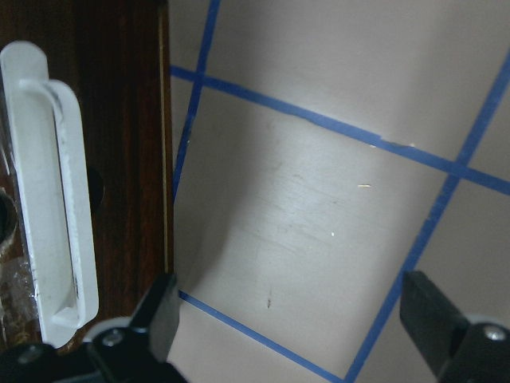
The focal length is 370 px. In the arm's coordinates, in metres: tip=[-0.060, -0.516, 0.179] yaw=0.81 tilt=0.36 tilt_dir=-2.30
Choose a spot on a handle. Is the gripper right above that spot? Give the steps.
Handle: pixel (62, 100)
Spot straight below the gripper: (352, 191)
Error right in the image ≈ -0.138 m
Error up in the image ≈ 0.078 m
Image right, in the arm's axes = (cos(yaw), sin(yaw)) = (cos(0.81), sin(0.81)) = (0.689, 0.724)
Image up, in the arm's axes = (-sin(yaw), cos(yaw)) = (-0.724, 0.689)
Move = error right * image right + error up * image up = -0.138 * (0.689, 0.724) + 0.078 * (-0.724, 0.689) = (-0.152, -0.046) m
Target = tip + move = (-0.060, -0.516) + (-0.152, -0.046) = (-0.212, -0.562) m
Length of the move = sqrt((-0.152)^2 + (-0.046)^2) = 0.159 m
Lined up (within 0.02 m)? 0.159 >= 0.02, so no
